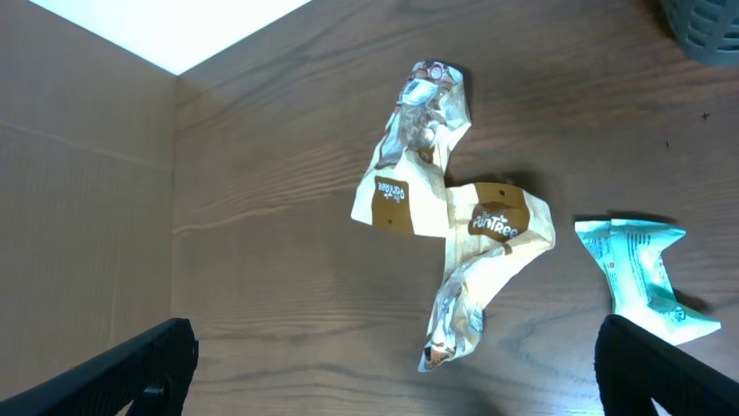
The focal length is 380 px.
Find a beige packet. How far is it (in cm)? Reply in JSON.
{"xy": [401, 194], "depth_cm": 44.0}
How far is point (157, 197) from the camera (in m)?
0.709
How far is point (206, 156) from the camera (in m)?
0.705
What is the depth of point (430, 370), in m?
0.437
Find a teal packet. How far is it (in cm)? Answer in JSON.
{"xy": [625, 243], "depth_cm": 33.1}
